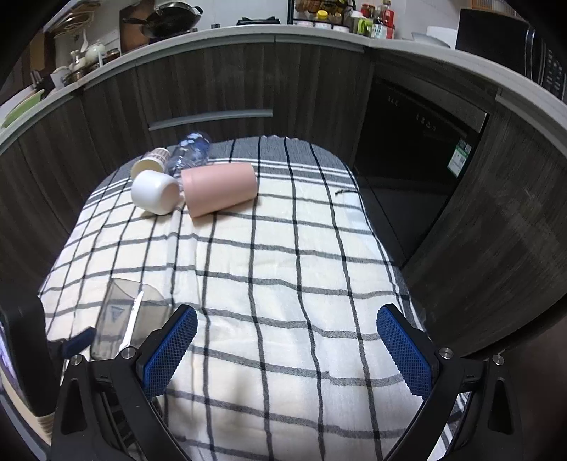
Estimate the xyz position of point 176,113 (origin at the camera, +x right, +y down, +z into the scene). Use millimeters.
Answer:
(-496, -584, 760)

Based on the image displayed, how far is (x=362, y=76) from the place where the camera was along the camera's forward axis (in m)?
0.683

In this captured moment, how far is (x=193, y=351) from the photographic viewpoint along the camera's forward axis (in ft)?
0.632

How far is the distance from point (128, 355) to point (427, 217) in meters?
0.653

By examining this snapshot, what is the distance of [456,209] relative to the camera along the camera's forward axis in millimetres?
393

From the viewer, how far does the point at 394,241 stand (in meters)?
0.708

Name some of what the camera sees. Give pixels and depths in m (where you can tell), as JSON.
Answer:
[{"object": "paper cup", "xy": [150, 161], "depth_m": 0.314}, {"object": "plastic water bottle", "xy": [187, 152]}, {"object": "checked cloth", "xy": [283, 248], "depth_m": 0.287}]

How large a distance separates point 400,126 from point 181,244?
2.318ft

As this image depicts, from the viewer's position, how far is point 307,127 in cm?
89.2

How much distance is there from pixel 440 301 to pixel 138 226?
0.702 metres

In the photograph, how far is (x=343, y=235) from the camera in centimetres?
30.6

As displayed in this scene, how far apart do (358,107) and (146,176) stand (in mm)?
911

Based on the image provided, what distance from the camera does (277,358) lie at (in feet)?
0.645

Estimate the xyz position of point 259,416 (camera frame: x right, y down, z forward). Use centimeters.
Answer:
(-2.5, 16.3, 15.6)

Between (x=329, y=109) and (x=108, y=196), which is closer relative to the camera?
(x=108, y=196)

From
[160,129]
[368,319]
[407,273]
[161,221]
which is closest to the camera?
[368,319]

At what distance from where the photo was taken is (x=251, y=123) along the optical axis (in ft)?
2.814

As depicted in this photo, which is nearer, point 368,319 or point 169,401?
point 169,401
